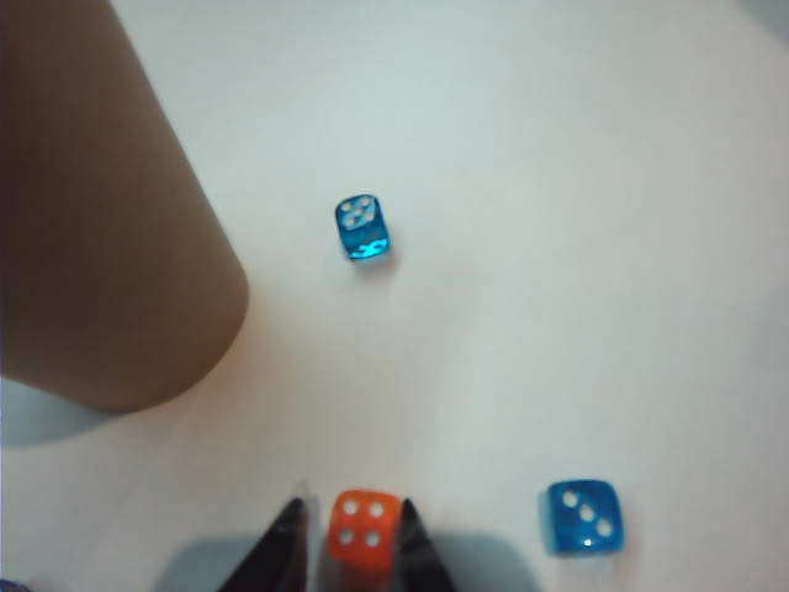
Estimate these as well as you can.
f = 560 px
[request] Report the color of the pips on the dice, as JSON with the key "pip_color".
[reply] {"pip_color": "white"}
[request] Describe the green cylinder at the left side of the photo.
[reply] It's brown, not green.
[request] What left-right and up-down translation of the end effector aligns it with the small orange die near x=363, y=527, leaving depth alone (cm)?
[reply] 0.2 cm right, 0.5 cm down.
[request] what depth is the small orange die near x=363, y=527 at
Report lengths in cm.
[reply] 10.0 cm.
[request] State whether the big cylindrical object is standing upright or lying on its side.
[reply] Standing upright
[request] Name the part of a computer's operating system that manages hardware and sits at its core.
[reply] The kernel
